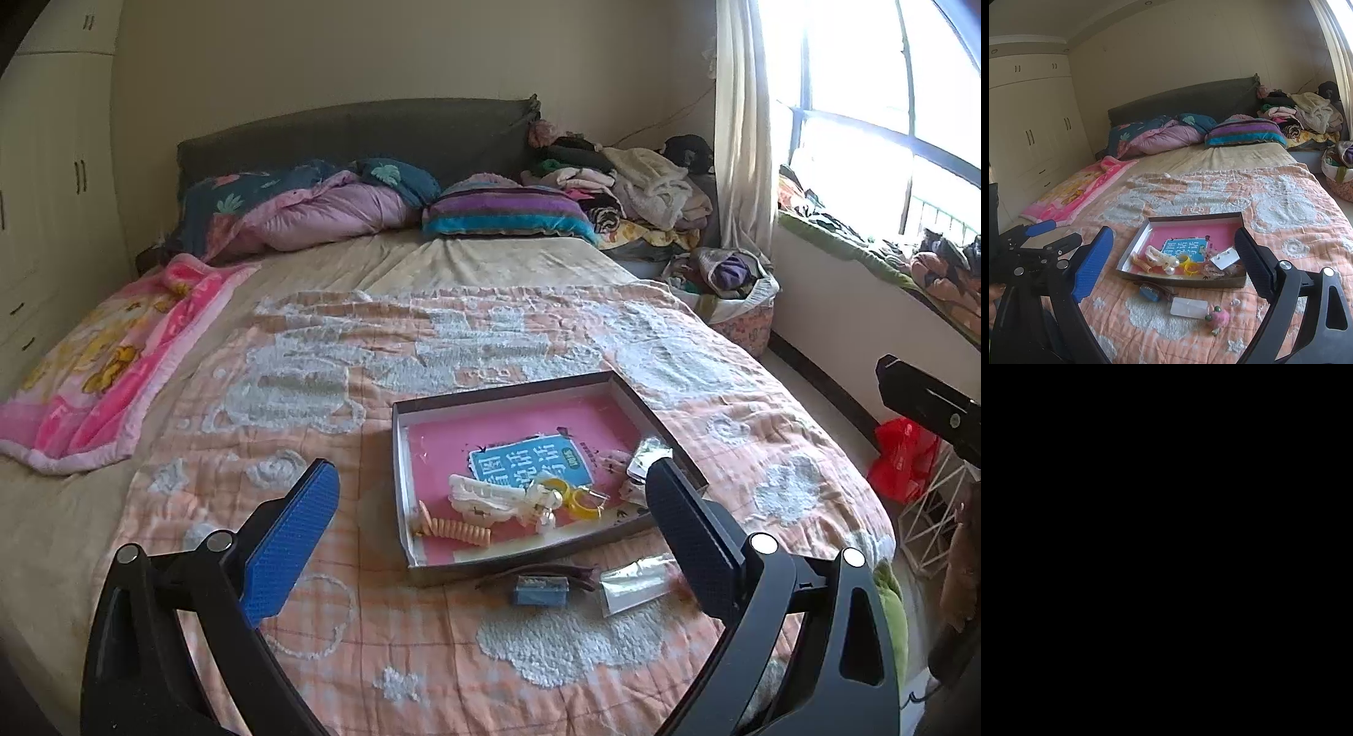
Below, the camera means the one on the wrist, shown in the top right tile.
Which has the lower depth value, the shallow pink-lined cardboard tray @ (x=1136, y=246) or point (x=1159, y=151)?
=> the shallow pink-lined cardboard tray @ (x=1136, y=246)
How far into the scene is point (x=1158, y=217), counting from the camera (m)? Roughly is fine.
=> about 0.55 metres
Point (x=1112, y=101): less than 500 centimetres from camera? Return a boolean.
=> true
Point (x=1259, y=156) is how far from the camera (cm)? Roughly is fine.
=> about 92 centimetres
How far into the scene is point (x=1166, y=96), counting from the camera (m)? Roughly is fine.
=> about 2.11 metres
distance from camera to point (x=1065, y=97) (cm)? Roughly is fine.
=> about 232 centimetres
